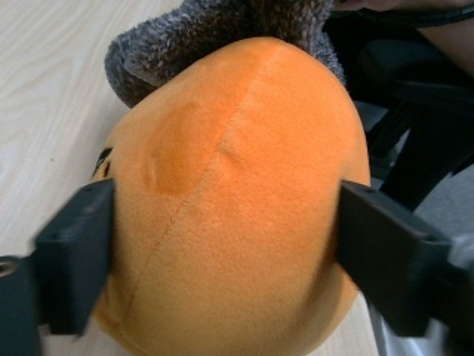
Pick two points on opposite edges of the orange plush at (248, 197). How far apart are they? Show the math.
Real size ≈ 6.1 cm
Opposite edges: (116, 197), (336, 197)
Size in pixels = 336 − 116 = 220 px
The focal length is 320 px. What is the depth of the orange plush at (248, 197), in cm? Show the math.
Depth = focal length × real size ÷ size in pixels = 320 × 6.1 ÷ 220 = 8.9 cm
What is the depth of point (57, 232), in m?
0.065
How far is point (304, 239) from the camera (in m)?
0.083
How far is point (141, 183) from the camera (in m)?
0.087
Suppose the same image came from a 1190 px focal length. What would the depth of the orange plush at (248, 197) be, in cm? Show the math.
Depth = focal length × real size ÷ size in pixels = 1190 × 6.1 ÷ 220 = 33.0 cm
